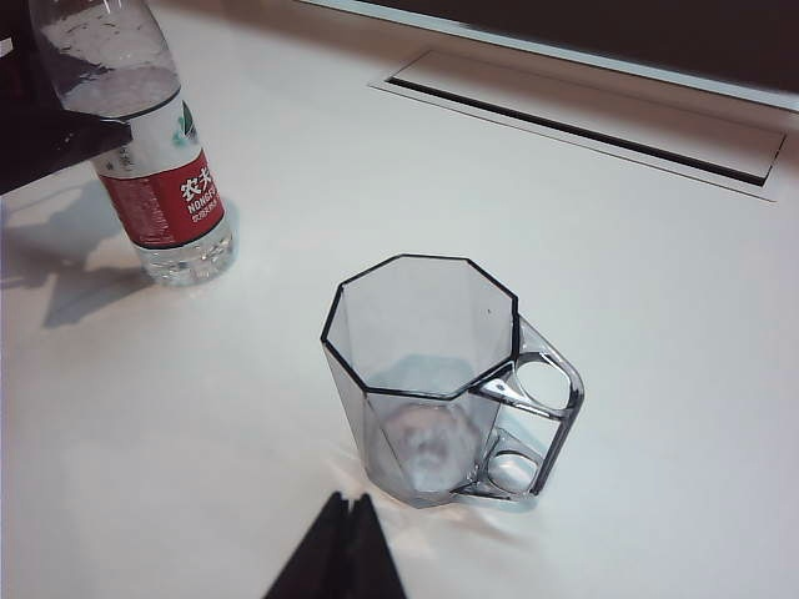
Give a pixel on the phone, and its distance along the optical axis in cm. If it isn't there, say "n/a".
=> n/a
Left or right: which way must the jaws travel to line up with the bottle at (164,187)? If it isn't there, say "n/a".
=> Easy: left.
